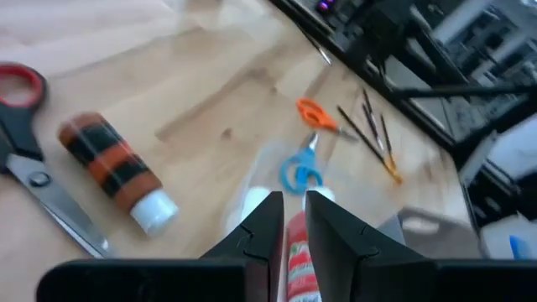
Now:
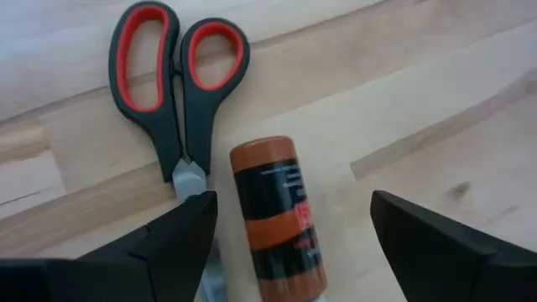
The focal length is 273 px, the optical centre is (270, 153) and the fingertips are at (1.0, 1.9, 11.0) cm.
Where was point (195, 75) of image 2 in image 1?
[2, 99]
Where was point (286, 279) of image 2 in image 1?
[128, 182]
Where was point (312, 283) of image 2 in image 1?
[146, 180]
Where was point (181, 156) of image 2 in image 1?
[11, 152]
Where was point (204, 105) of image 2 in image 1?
[18, 116]
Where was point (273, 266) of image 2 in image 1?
[117, 180]
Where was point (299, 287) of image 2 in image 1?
[138, 183]
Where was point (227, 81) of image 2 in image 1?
[33, 100]
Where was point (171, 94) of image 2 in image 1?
out of view
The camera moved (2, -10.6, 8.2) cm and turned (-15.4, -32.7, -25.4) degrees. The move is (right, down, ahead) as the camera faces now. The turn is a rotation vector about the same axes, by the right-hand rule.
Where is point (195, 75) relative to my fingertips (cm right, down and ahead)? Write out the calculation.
Same point in image 1: (2, 99)
Lens distortion: small
Corrected for the turn = (2, 99) rotated by (15.4, 32.7, 25.4) degrees = (247, -21)
Parallax in y = -21 - 75 = -96 px
Pixels from centre = -21 - 153 = -174 px
Depth = (focal length * move down - pixels from centre * move ahead) / parallax = (273 * (-10.6) - (-174) * 8.2) / (-96) = (-2893.8 - (-1426.8)) / (-96) = -1467 / (-96) = 15.3 cm
Right of the camera = (x - centre x) * depth / focal length = (195 - 270) * 15.3 / 273 = -4.2 cm
Down from the camera = (y - centre y) * depth / focal length = (75 - 153) * 15.3 / 273 = -4.4 cm
From the fingertips = (right, down, depth) - fingertips = (-4.2, -4.4, 15.3) - (1.0, 1.9, 11.0) = (-5.2, -6.3, 4.3) cm
Between the fingers? no
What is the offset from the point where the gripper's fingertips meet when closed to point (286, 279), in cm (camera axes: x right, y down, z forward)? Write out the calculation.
Same point in image 1: (128, 182)
Lens distortion: small
Corrected for the turn = (128, 182) rotated by (15.4, 32.7, 25.4) degrees = (307, 84)
Parallax in y = 84 - 279 = -195 px
Pixels from centre = 84 - 153 = -69 px
Depth = (focal length * move down - pixels from centre * move ahead) / parallax = (273 * (-10.6) - (-69) * 8.2) / (-195) = (-2893.8 - (-565.8)) / (-195) = -2328 / (-195) = 11.9 cm
Right of the camera = (x - centre x) * depth / focal length = (286 - 270) * 11.9 / 273 = 0.7 cm
Down from the camera = (y - centre y) * depth / focal length = (279 - 153) * 11.9 / 273 = 5.5 cm
From the fingertips = (right, down, depth) - fingertips = (0.7, 5.5, 11.9) - (1.0, 1.9, 11.0) = (-0.3, 3.6, 0.9) cm
Between the fingers? no
